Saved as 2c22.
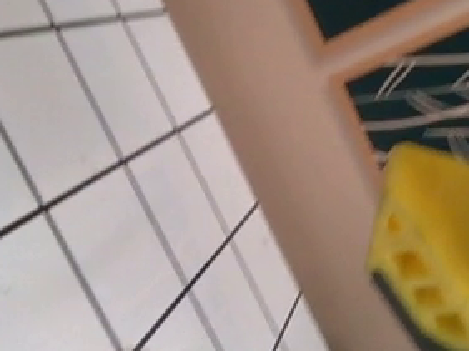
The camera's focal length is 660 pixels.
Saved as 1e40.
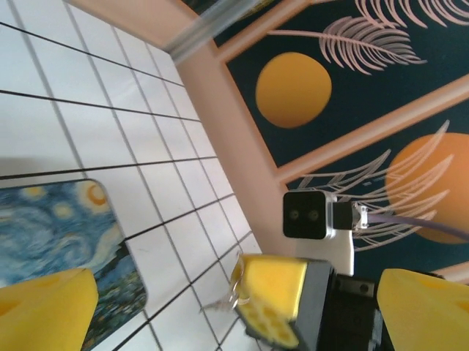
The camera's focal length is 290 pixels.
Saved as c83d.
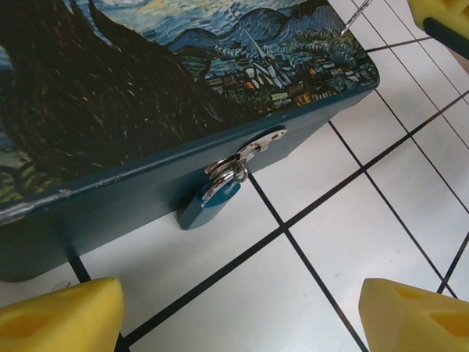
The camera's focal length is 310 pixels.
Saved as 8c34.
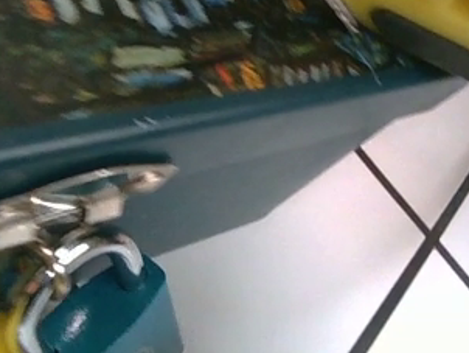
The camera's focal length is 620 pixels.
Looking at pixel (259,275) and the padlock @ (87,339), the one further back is pixel (259,275).
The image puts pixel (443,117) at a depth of 22.7 cm.
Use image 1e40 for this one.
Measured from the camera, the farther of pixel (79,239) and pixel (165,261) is pixel (165,261).
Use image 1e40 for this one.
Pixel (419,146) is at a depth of 60.6 cm.
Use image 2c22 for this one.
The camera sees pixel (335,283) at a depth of 69.9 cm.
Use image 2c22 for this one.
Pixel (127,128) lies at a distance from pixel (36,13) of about 10.0 cm.
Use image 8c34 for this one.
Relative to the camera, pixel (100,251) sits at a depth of 7.7 cm.
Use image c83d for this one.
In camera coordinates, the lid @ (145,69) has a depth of 8.2 cm.
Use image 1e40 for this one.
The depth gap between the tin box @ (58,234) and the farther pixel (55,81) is 16.0 cm.
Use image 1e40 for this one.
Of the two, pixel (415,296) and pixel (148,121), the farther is pixel (148,121).
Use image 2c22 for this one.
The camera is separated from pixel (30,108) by 38.3 cm.
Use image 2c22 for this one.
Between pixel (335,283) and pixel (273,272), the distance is 11.3 cm.
